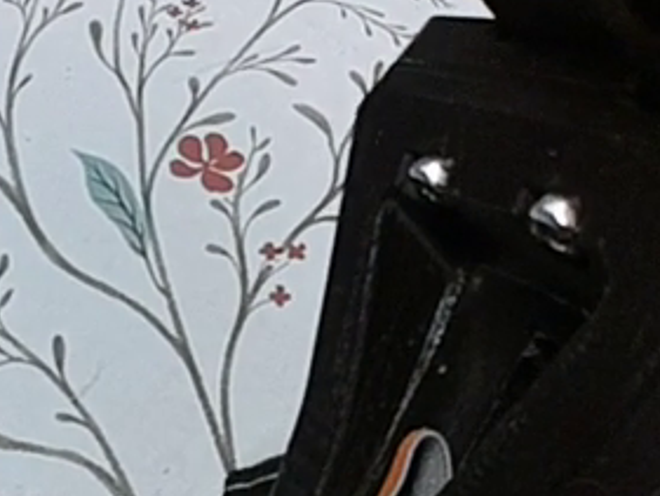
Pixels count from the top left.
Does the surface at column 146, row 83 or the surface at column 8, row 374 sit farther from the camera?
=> the surface at column 146, row 83
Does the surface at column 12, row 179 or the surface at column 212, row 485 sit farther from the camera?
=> the surface at column 12, row 179
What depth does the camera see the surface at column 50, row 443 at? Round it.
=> approx. 13 centimeters
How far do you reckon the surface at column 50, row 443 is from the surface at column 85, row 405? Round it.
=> approx. 1 centimeter
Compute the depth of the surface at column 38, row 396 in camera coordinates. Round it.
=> approx. 13 centimeters
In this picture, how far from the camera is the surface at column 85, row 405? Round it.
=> approx. 13 centimeters
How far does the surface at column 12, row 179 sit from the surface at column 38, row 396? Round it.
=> approx. 5 centimeters
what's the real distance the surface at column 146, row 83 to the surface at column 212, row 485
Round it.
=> approx. 10 centimeters
